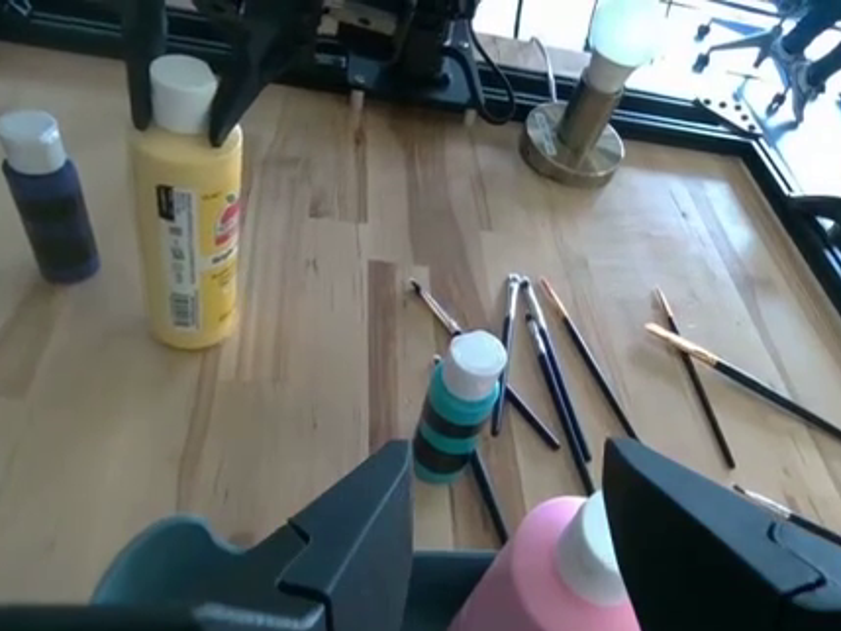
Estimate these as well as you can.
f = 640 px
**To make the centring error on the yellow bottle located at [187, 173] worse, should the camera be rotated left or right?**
right

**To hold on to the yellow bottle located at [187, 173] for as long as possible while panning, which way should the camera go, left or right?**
left

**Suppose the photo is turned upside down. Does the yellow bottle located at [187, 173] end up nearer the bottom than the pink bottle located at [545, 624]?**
yes

